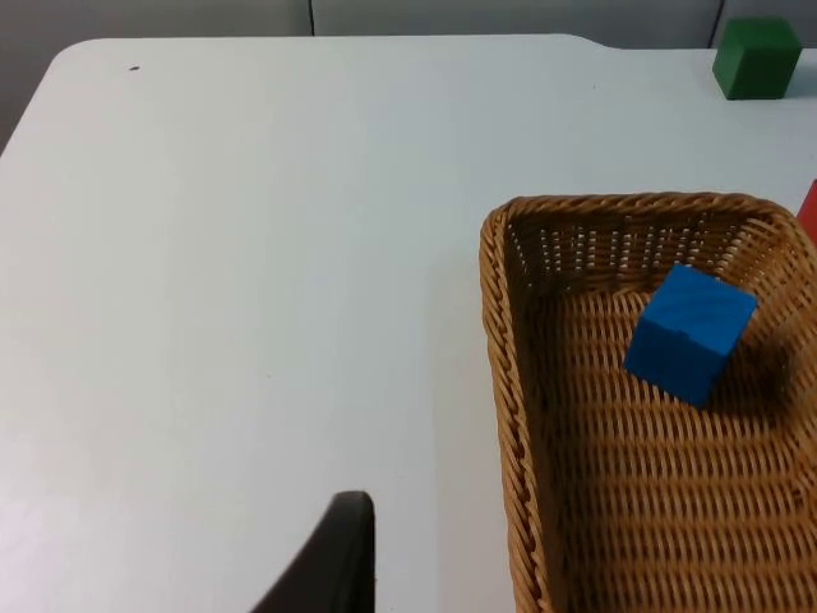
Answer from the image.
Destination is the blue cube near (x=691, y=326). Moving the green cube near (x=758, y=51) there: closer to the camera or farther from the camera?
Closer
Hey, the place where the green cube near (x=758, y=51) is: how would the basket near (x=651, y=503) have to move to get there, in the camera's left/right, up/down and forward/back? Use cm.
15.6 cm to the right, 32.0 cm up, 22.5 cm forward
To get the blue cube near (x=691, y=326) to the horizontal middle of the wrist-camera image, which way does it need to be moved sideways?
Left
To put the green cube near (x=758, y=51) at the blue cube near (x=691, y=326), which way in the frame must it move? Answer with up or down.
Down
